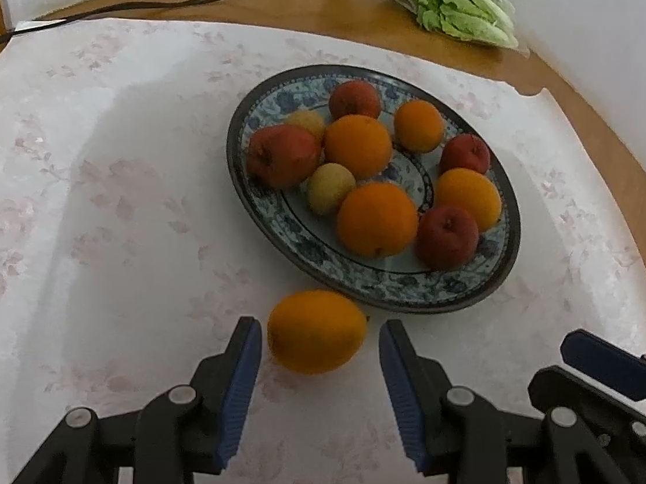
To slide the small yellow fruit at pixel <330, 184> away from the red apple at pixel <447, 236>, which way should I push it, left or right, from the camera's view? left
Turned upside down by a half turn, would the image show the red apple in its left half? yes
